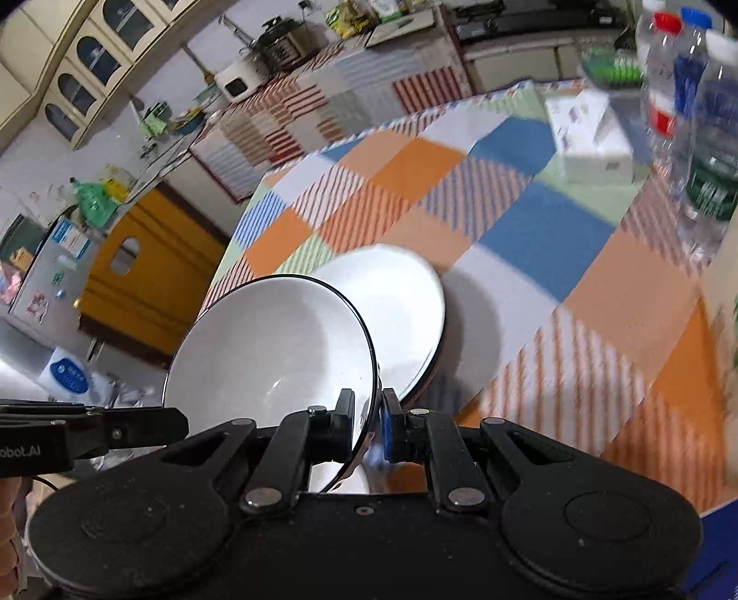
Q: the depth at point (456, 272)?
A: 37.0cm
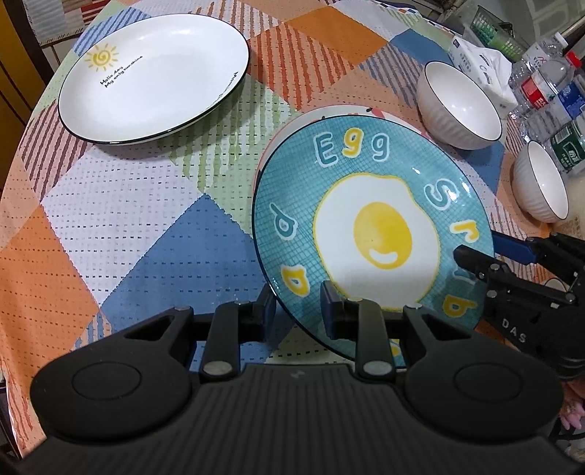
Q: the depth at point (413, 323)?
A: 8.0cm
